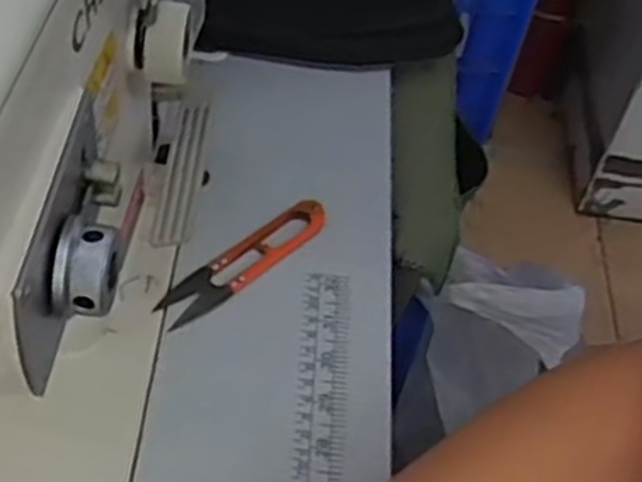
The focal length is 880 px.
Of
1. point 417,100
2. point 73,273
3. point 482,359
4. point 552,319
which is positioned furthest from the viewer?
point 482,359

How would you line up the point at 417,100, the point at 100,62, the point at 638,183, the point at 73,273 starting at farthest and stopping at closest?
the point at 638,183 → the point at 417,100 → the point at 100,62 → the point at 73,273

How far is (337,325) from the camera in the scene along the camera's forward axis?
49.4 cm

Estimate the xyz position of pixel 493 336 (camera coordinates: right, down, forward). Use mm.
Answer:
(214, 118, 1087)

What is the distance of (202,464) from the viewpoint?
16.99 inches

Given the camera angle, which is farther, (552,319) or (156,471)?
(552,319)

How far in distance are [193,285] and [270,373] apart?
0.069 m

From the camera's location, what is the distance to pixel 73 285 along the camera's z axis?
0.319 m

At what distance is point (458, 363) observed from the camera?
43.10 inches

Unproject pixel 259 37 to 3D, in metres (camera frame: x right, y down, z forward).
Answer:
(-0.043, -0.142, 0.614)

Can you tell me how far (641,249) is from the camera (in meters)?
1.627

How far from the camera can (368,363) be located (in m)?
0.481

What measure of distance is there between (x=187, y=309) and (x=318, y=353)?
0.248ft

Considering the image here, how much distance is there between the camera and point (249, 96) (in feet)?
2.005

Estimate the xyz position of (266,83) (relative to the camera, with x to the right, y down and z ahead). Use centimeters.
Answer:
(-3.9, -11.2, 62.5)

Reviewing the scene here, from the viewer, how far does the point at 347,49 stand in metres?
0.624

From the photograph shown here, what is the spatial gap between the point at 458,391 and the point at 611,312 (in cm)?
56.5

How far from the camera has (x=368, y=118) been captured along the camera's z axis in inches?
24.85

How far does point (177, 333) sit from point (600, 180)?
126.9 cm

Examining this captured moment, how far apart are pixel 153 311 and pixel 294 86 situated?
0.728ft

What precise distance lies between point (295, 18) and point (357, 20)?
4.4cm

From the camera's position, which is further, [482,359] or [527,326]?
[482,359]

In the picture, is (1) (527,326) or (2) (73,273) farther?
(1) (527,326)
